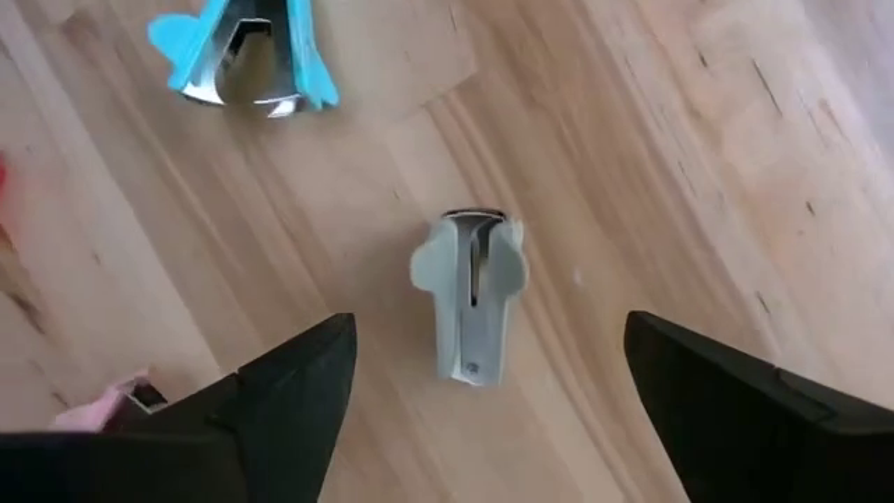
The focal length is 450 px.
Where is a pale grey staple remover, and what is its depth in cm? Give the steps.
Location: (468, 291)
Edge pixels: (467, 208), (467, 382)
Apparent size = 382 - 208 = 174 px
Real size ≈ 5.4 cm
Depth = focal length * real size / apparent size = 450 * 5.4 / 174 = 14.0 cm
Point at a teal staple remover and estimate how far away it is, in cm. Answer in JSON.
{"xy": [252, 56], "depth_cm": 14.5}
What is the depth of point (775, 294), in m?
0.138
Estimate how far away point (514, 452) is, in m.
0.145
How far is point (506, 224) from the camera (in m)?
0.126
